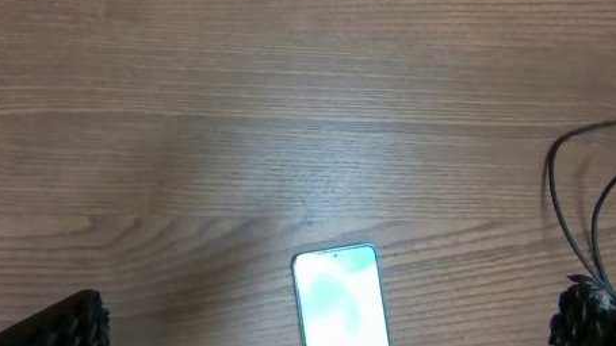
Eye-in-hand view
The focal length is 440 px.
Operator: How far back from the lens is the spot at x=405, y=341?
Robot: 40.1 cm.
Operator: Does the spot at x=440, y=104 lie beyond 27 cm of the camera? Yes or no?
Robot: Yes.
Operator: The spot at x=175, y=172 from the spot at x=378, y=245, distance?
Robot: 19.3 cm.
Operator: If I'm looking through this camera, how far away is the spot at x=378, y=245?
Robot: 40.5 cm.
Operator: Tell me the distance from the camera to the spot at x=387, y=207.
Robot: 41.0 cm.
